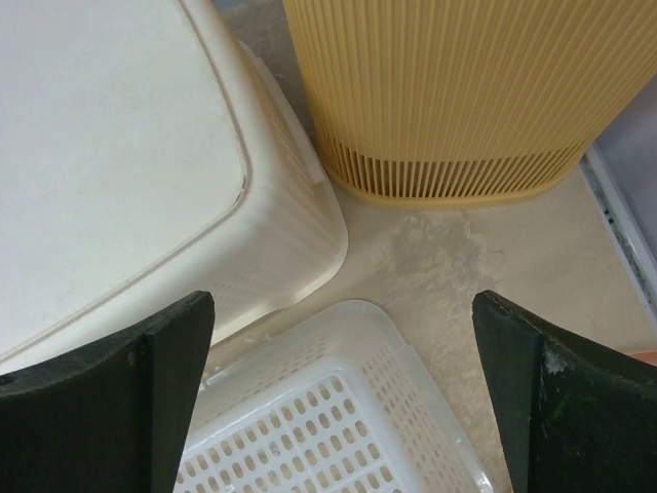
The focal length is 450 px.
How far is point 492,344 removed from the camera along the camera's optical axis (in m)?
0.130

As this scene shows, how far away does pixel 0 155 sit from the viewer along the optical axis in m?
0.241

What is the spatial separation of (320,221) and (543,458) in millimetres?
225

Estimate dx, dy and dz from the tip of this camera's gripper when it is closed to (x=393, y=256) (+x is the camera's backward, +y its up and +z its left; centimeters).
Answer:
(-24.7, 0.9, -5.4)

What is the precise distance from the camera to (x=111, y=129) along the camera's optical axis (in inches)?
9.13

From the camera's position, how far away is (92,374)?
3.17 inches

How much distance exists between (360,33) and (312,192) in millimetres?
123

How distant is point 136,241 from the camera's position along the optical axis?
8.66 inches

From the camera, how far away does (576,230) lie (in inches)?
14.87

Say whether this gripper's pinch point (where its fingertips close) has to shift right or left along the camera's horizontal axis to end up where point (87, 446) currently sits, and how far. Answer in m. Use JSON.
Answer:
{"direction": "left", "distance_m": 0.046}

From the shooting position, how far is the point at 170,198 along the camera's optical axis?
0.723 ft

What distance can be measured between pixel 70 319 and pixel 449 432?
29.8 centimetres

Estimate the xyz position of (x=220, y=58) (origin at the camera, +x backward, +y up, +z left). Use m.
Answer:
(-0.228, 0.096, 0.055)

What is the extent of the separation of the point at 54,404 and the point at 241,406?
246 mm

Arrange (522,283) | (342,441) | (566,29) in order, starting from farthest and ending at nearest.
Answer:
1. (522,283)
2. (342,441)
3. (566,29)

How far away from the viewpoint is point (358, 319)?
1.284 feet

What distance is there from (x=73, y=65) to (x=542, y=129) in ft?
0.890

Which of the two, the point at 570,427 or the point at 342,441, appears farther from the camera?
the point at 342,441

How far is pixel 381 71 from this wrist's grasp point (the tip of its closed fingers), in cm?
12.6

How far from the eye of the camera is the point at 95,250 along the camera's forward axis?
0.731ft

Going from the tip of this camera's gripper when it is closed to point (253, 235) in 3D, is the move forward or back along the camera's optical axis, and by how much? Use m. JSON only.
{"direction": "forward", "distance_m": 0.073}

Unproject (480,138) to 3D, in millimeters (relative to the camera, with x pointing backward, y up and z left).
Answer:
(-274, 68, -96)

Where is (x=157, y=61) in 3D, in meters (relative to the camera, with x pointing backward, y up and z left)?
(-0.233, 0.096, 0.088)

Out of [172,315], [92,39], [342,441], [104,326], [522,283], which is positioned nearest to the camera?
[172,315]

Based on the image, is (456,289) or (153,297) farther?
(456,289)

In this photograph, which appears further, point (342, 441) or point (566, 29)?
point (342, 441)

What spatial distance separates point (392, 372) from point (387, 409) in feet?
0.181
